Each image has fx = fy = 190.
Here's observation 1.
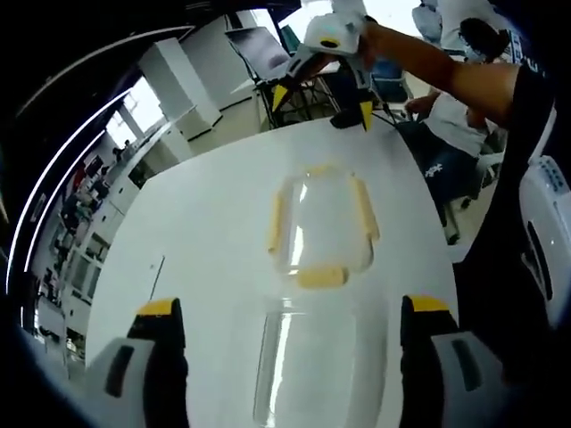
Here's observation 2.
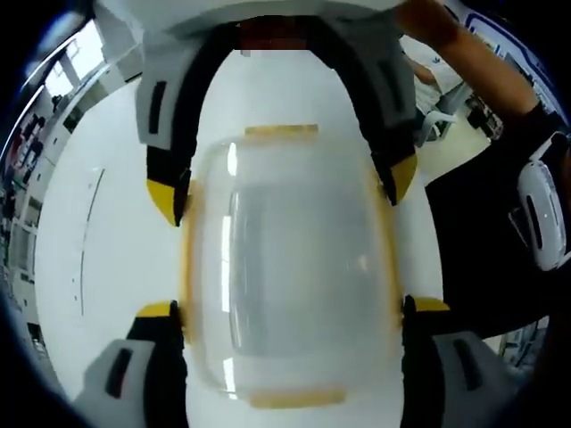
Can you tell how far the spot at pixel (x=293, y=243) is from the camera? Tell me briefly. Its depth is about 18.8 cm.
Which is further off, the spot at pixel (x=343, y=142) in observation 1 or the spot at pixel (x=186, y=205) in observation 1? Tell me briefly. My answer is the spot at pixel (x=186, y=205) in observation 1.
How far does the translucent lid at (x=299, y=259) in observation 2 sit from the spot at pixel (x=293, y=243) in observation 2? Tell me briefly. About 1.6 cm.
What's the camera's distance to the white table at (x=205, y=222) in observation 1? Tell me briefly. 39.4 cm or so.
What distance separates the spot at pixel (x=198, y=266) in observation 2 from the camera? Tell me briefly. That's 17.8 cm.
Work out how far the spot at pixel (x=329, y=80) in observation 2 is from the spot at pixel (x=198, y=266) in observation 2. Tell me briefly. Roughly 38.2 cm in a straight line.
